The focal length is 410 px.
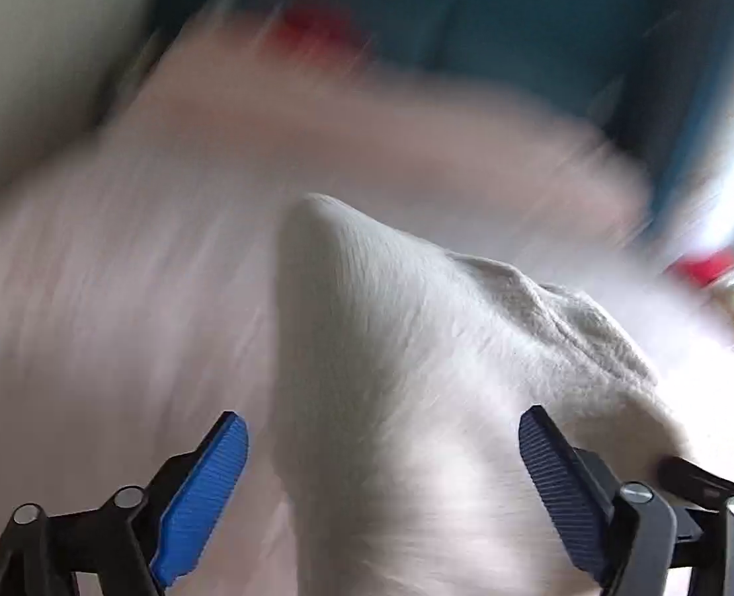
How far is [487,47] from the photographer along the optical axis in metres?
1.513

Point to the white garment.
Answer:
(416, 401)

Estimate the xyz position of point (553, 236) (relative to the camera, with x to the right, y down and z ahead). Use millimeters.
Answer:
(506, -168, 1018)

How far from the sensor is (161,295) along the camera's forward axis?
364mm

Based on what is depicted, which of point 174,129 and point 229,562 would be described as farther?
point 174,129

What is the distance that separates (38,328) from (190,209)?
0.947ft

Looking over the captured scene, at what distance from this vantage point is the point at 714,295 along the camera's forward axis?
143.9 centimetres

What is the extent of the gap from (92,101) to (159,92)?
891 millimetres

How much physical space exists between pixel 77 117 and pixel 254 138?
3.334 ft

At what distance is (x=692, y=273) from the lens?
1.571 metres

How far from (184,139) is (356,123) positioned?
14.97 inches

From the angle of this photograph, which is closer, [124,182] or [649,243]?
[124,182]

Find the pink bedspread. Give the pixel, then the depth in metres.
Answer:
[52,302], 0.296 metres

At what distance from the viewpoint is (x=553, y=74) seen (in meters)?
1.592

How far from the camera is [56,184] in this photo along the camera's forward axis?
17.56 inches

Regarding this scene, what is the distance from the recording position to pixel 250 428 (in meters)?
0.282

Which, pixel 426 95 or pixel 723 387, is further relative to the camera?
pixel 426 95

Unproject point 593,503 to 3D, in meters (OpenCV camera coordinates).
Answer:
(0.045, 0.042, 0.065)

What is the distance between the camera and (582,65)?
1575 millimetres
